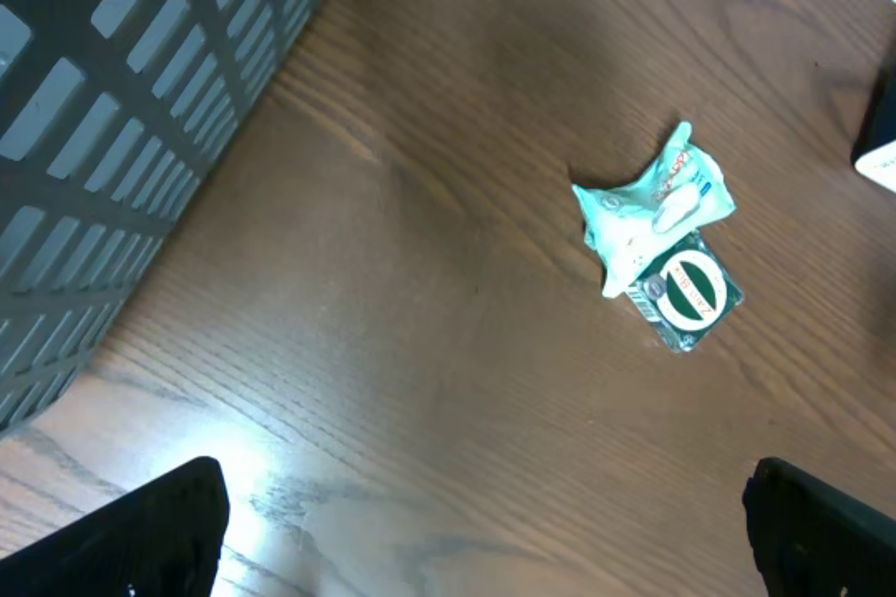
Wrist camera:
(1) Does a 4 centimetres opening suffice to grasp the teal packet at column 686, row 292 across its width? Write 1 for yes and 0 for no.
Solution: 0
